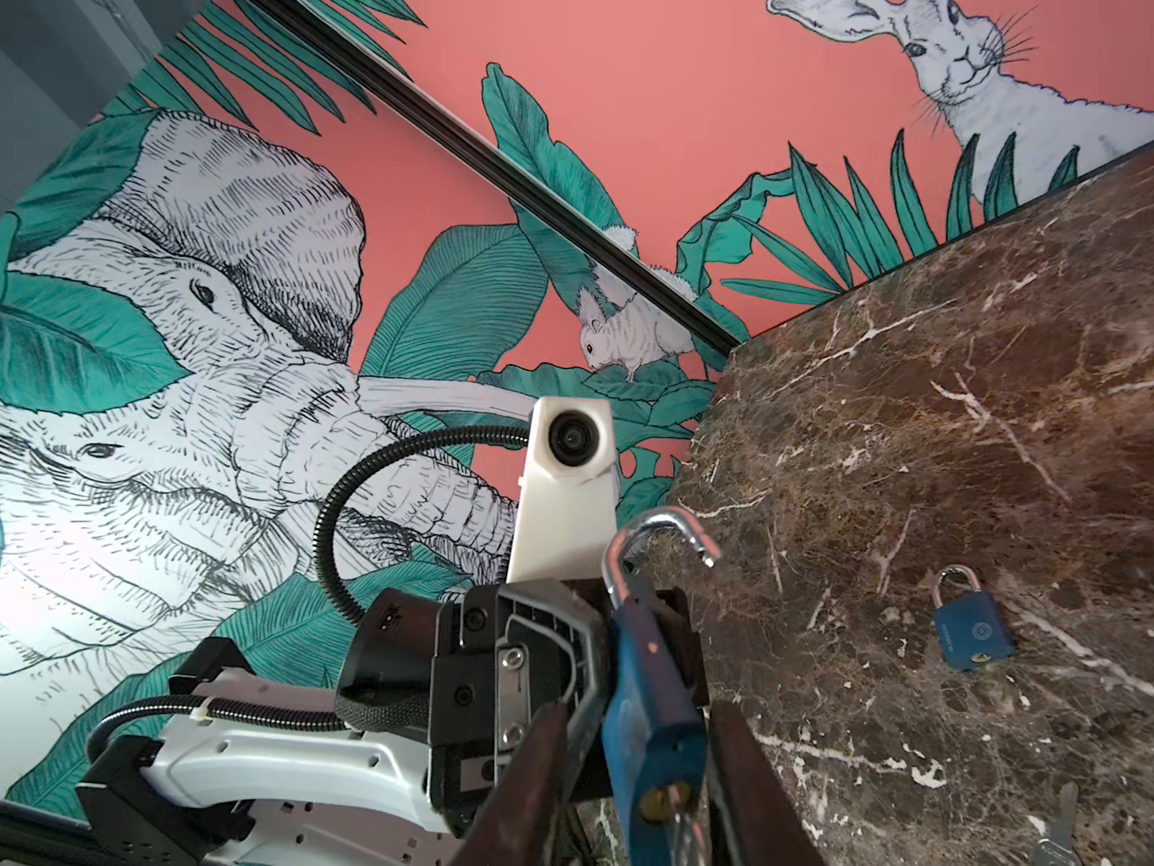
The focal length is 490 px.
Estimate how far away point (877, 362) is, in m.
0.52
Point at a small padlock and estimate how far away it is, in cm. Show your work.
Position in the image: (976, 639)
Edge pixels: (951, 565), (983, 663)
Size in pixels = √((983 − 951)² + (663 − 565)²) = 103 px
True size ≈ 6.7 cm
Distance = focal length × true size ÷ size in pixels = 490 × 6.7 ÷ 103 = 31.9 cm
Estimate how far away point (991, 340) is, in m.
0.41
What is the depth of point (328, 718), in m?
0.30
